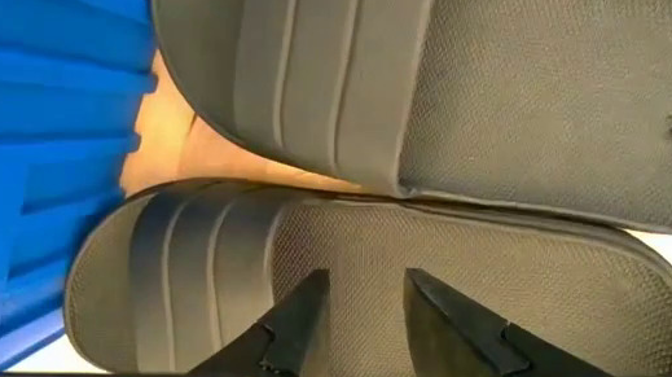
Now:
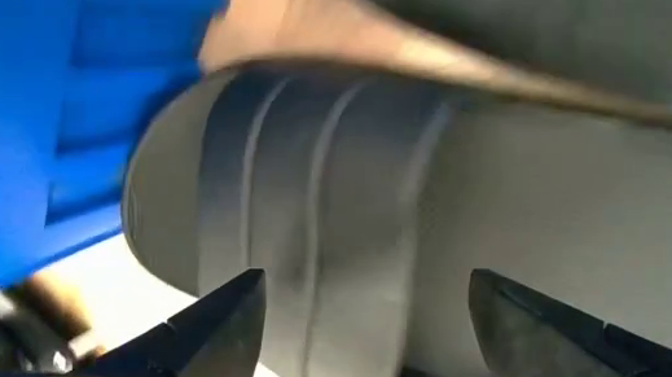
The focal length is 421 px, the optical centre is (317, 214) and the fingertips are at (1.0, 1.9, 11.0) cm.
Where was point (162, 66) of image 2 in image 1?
[89, 196]
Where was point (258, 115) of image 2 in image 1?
[170, 227]
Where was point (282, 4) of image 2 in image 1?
[180, 139]
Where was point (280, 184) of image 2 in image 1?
[190, 281]
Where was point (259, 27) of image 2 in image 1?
[165, 158]
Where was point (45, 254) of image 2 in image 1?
out of view
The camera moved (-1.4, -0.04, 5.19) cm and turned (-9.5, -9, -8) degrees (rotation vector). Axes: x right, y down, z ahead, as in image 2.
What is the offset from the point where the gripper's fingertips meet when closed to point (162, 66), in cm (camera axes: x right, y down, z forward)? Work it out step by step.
Same point in image 1: (89, 196)
Lens distortion: small
Without the rotation = (89, 196) rotated by (9.5, 9, 8) degrees = (173, 103)
Disparity in y = 103 − 66 = 37 px
Pixels from centre = 103 − 214 = -111 px
Depth = (focal length × move down − pixels from centre × move ahead) ÷ disparity = (421 × (-0.04) − (-111) × 5.19) ÷ 37 = (-16.84 − (-576.09)) ÷ 37 = 559.25 ÷ 37 = 15.1 cm
Right of the camera = (x − centre x) × depth ÷ focal length = (162 − 317) × 15.1 ÷ 421 = -5.6 cm
Down from the camera = (y − centre y) × depth ÷ focal length = (66 − 214) × 15.1 ÷ 421 = -5.3 cm
From the fingertips = (right, down, depth) − fingertips = (-5.6, -5.3, 15.1) − (1.0, 1.9, 11.0) = (-6.6, -7.2, 4.1) cm
Is that point where the fingertips would close? no
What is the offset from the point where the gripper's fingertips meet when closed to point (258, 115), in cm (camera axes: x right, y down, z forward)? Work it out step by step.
Same point in image 1: (170, 227)
Lens distortion: small
Without the rotation = (170, 227) rotated by (9.5, 9, 8) degrees = (244, 142)
Disparity in y = 142 − 115 = 27 px
Pixels from centre = 142 − 214 = -72 px
Depth = (focal length × move down − pixels from centre × move ahead) ÷ disparity = (421 × (-0.04) − (-72) × 5.19) ÷ 27 = (-16.84 − (-373.68)) ÷ 27 = 356.84 ÷ 27 = 13.2 cm
Right of the camera = (x − centre x) × depth ÷ focal length = (258 − 317) × 13.2 ÷ 421 = -1.8 cm
Down from the camera = (y − centre y) × depth ÷ focal length = (115 − 214) × 13.2 ÷ 421 = -3.1 cm
From the fingertips = (right, down, depth) − fingertips = (-1.8, -3.1, 13.2) − (1.0, 1.9, 11.0) = (-2.8, -5.0, 2.2) cm
Is that point where the fingertips would close? no
